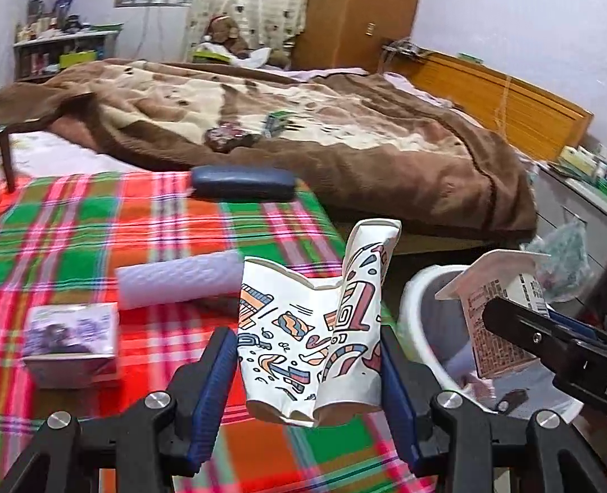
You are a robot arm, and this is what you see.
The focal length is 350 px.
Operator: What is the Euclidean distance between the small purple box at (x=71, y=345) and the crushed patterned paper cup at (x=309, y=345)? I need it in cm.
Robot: About 16.3cm.
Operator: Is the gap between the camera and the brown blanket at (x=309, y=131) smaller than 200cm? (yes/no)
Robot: Yes.
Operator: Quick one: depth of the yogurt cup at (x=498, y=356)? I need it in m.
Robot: It's about 0.152m away.
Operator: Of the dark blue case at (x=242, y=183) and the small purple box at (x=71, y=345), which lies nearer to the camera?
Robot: The small purple box, by the look of it.
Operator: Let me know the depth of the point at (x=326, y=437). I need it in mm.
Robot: Maybe 202mm.
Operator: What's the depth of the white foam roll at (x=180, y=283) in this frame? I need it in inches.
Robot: Roughly 10.0in.
